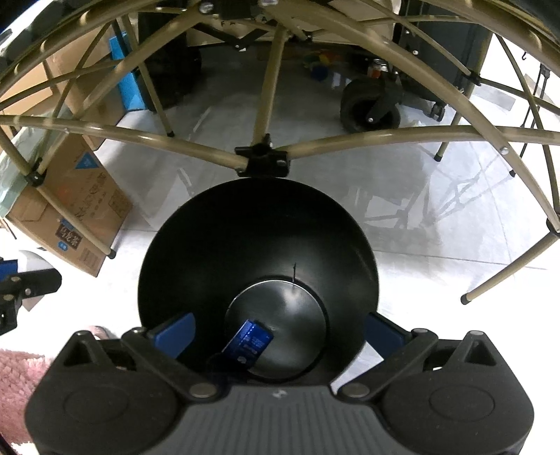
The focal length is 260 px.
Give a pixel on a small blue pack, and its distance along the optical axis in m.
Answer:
(250, 338), 0.420 m

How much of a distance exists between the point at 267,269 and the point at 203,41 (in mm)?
648

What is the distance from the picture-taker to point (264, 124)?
0.233m

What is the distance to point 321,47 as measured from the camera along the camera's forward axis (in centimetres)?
83.8

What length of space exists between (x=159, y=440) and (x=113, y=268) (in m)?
0.627

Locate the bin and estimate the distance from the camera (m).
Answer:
(259, 238), 0.359 m

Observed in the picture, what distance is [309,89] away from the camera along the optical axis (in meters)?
0.806

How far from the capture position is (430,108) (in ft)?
2.490

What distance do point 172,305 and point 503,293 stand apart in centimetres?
69.2

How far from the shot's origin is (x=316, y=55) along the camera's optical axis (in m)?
0.843

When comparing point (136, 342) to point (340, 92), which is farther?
point (340, 92)

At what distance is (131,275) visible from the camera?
52.3cm

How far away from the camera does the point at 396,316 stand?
1.517 ft

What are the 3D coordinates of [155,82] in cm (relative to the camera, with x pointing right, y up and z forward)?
(-35.8, 48.8, 56.3)

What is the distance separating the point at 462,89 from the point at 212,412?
1.004 meters

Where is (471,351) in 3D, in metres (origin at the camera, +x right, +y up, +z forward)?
(0.069, -0.036, 0.071)

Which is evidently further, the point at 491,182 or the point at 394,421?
the point at 491,182

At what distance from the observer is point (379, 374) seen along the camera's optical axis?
0.063 m

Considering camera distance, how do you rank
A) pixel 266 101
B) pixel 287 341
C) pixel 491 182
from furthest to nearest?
pixel 491 182 > pixel 287 341 > pixel 266 101
